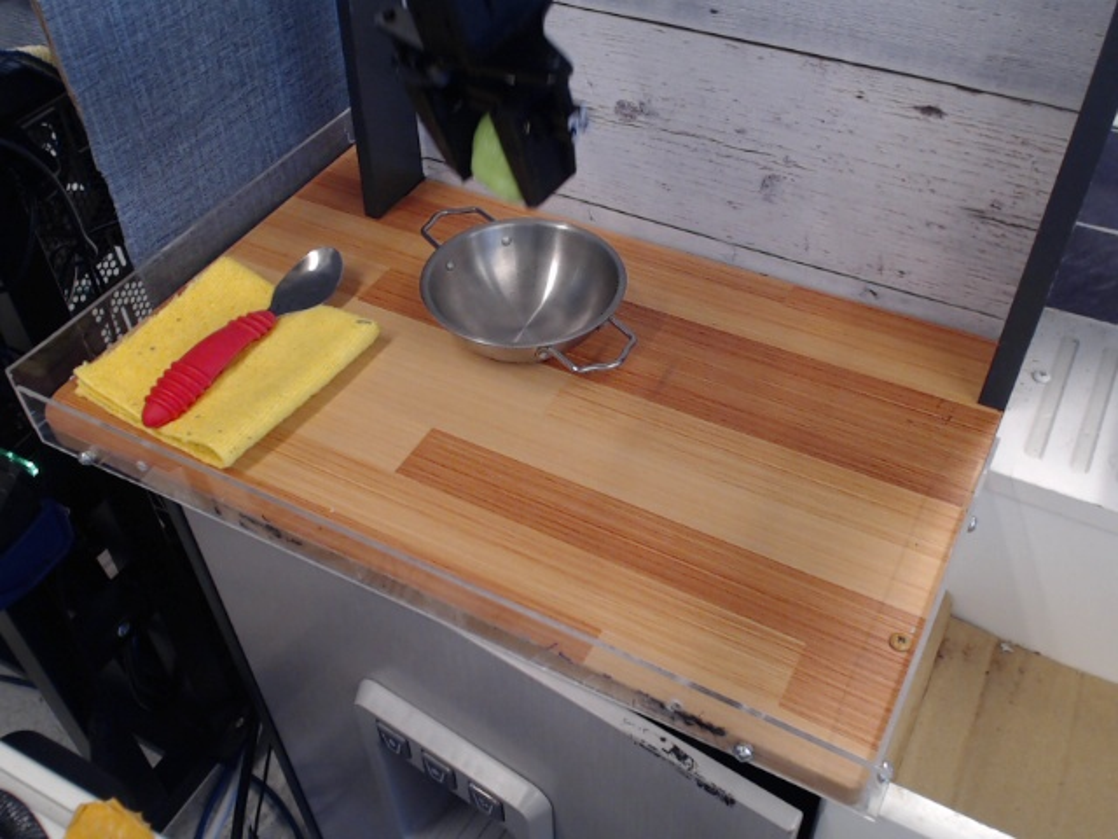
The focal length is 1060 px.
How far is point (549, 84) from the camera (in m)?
0.37
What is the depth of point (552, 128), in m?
0.39
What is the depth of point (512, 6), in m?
0.39
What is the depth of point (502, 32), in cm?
39.3
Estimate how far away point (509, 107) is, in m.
0.39
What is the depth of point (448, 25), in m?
0.38
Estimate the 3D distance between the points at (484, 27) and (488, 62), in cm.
1.2
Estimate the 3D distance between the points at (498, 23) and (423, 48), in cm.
3.3
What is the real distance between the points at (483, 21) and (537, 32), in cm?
2.1
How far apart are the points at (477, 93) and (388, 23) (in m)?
0.05
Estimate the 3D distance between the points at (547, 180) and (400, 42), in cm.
8.2
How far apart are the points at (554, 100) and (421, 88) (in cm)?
6.7
